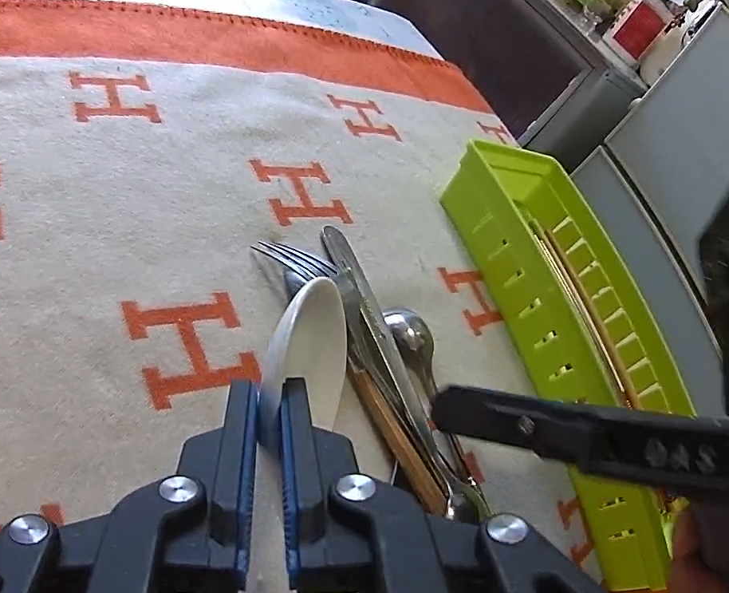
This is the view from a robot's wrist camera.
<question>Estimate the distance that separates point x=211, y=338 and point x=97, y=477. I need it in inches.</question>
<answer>Roughly 2.8 inches.</answer>
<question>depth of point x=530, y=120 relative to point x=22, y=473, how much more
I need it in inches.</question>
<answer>About 26.5 inches further away.</answer>
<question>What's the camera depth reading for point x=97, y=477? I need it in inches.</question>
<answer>Approximately 5.3 inches.</answer>
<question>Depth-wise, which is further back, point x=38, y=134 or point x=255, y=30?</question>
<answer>I think point x=255, y=30.</answer>
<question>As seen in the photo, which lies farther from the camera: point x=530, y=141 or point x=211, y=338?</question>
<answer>Point x=530, y=141, I'd say.</answer>
